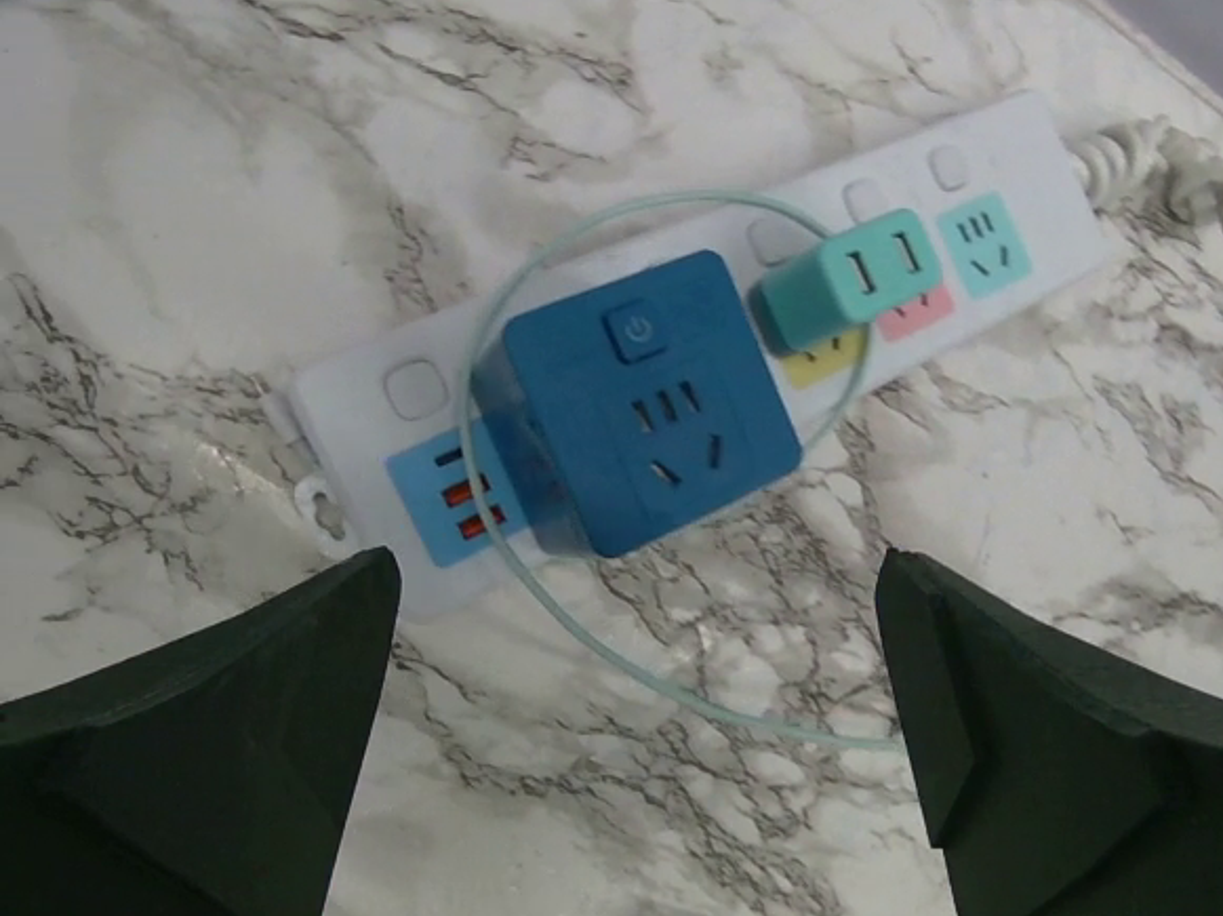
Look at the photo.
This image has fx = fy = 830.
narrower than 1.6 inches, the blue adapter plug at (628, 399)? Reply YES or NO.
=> NO
